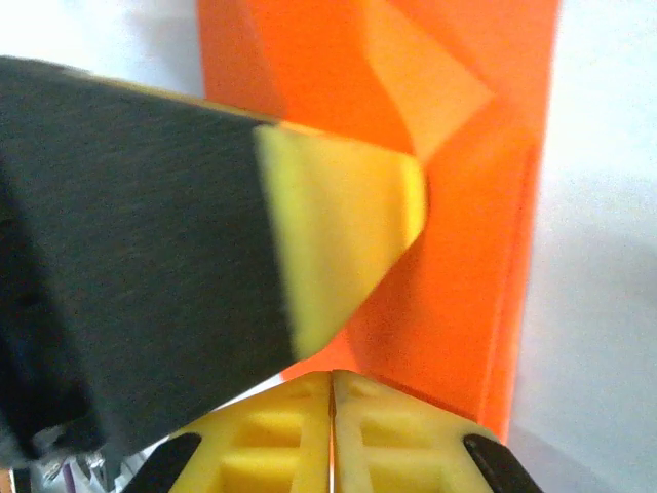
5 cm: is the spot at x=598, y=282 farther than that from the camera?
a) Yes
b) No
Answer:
a
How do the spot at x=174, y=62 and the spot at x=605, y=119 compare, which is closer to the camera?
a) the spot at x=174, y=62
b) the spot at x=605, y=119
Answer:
b
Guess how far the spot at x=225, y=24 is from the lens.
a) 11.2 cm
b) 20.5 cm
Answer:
a
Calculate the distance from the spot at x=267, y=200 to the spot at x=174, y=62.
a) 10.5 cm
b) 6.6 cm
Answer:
a
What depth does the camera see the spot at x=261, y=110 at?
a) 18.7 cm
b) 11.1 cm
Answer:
b
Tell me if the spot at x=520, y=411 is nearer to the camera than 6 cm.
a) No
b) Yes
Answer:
a
